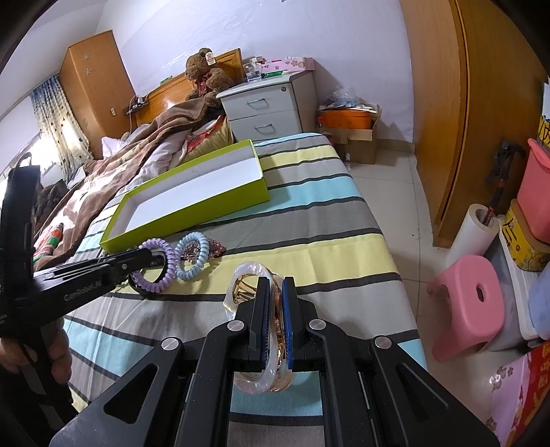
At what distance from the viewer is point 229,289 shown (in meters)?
0.135

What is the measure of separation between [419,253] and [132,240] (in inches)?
34.28

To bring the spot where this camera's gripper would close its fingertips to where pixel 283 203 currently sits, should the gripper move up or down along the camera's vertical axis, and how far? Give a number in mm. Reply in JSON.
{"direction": "up", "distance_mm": 69}

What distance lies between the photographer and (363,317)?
5.34 inches

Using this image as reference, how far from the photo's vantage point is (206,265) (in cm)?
21.1

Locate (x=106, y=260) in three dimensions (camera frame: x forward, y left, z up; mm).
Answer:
(134, 138, -25)

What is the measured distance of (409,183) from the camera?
93.6 centimetres

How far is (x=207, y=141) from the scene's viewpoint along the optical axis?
960 millimetres

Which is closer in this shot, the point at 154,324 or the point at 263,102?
the point at 154,324

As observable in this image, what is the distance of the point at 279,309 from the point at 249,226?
0.141 meters

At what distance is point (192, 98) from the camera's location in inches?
42.00

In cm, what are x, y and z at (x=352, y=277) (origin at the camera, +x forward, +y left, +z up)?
(16.1, -6.4, -3.8)

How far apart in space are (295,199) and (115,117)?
93.41 inches

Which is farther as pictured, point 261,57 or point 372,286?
point 261,57

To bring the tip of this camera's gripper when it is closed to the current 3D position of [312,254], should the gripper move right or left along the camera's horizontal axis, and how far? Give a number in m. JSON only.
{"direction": "right", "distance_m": 0.034}

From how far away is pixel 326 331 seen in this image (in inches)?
2.68

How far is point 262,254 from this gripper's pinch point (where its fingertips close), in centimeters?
7.6

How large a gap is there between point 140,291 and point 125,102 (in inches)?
95.90

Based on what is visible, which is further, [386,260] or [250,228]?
[250,228]

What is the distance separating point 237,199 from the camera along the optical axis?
0.819 ft

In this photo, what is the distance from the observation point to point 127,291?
21.3cm

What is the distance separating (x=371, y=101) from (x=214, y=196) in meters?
1.280

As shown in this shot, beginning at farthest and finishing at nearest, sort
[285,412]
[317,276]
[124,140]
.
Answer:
[124,140]
[317,276]
[285,412]

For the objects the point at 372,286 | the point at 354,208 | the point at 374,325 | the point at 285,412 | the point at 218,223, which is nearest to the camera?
the point at 285,412

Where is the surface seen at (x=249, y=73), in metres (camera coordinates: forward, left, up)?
(0.943, 0.134, 0.886)

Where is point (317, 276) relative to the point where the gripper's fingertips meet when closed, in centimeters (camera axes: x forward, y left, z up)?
(4.2, -3.5, -0.2)

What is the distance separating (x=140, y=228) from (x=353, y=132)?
3.625ft
